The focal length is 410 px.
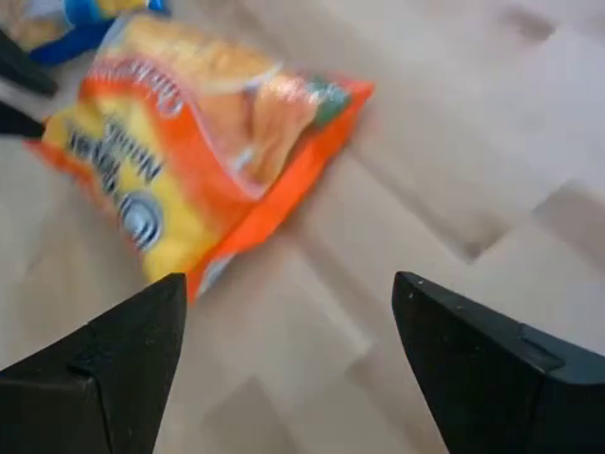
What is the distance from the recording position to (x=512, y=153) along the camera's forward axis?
0.514 feet

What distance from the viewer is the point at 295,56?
201mm

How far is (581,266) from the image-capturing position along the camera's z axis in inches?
5.50

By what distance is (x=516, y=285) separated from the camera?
5.65 inches

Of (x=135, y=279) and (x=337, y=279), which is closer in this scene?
(x=337, y=279)

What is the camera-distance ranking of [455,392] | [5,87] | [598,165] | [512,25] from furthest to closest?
[5,87]
[512,25]
[598,165]
[455,392]

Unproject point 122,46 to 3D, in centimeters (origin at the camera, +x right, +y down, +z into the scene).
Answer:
(-7.8, -7.9, 17.0)

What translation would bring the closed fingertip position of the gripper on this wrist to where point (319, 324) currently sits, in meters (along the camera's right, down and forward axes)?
(0.007, 0.019, 0.049)

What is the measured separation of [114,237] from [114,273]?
19mm

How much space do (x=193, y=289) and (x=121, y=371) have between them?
0.090 metres

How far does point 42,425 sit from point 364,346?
121mm

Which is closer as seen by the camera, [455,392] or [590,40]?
[455,392]

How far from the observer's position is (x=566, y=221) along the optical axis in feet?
0.476

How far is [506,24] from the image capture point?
17.2 centimetres

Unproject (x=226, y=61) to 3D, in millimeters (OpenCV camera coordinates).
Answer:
(-31, -68, 166)

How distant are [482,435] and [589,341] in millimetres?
79

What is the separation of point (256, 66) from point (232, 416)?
5.51 inches

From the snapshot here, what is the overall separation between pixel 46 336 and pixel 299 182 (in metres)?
0.153

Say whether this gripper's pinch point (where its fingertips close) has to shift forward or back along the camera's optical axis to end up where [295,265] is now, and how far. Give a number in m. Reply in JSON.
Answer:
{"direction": "forward", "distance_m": 0.059}

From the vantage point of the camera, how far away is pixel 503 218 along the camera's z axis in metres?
0.151

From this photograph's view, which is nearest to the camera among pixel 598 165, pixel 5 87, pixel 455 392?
pixel 455 392

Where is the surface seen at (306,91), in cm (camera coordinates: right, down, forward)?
(0.1, -5.3, 16.0)

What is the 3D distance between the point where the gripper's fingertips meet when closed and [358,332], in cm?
5.3

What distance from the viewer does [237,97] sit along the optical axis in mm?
159

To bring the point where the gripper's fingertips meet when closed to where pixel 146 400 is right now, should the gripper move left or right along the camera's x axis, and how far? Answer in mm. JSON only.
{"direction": "left", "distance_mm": 29}

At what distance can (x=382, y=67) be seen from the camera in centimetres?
18.4

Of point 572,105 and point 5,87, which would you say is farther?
point 5,87
